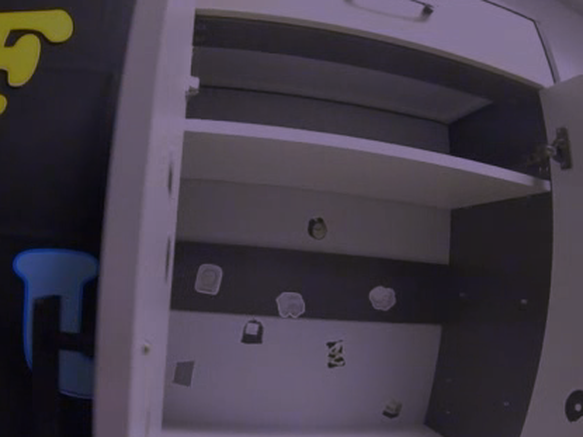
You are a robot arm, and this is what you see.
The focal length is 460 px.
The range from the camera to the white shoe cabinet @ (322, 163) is 53.6 cm.
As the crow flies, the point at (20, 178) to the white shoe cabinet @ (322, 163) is 53.6 cm.
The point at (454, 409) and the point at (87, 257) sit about 69.8 cm from each other.
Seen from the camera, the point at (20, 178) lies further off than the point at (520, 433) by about 20.3 cm.
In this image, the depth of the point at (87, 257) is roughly 70.5 cm.
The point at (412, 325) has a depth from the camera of 75.5 cm.
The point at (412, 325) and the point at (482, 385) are 18.3 cm apart.
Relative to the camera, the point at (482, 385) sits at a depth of 61.5 cm.
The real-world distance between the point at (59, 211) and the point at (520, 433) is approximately 82.9 cm.
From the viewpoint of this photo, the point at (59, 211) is 70.7 cm away.
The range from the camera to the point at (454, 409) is 66.8 cm.
